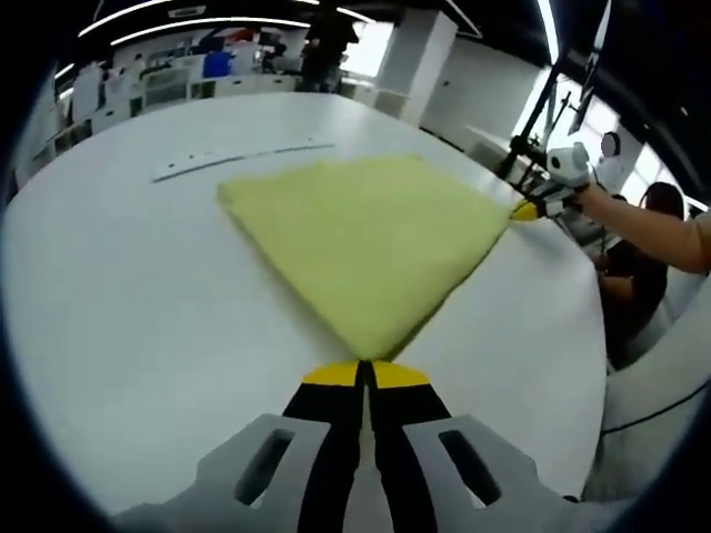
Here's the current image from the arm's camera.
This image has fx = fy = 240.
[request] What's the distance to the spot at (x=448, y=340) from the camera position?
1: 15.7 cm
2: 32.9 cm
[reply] 1
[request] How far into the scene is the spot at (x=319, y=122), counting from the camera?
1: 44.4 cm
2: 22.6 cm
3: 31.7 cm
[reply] 1
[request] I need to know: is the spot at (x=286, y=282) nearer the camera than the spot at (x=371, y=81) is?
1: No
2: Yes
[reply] 2
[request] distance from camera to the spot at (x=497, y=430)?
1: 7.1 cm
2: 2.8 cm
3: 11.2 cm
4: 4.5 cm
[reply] 3
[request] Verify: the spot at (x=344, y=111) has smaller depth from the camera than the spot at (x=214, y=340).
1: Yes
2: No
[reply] 2
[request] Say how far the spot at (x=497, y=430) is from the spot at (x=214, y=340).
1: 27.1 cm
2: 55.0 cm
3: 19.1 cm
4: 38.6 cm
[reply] 3
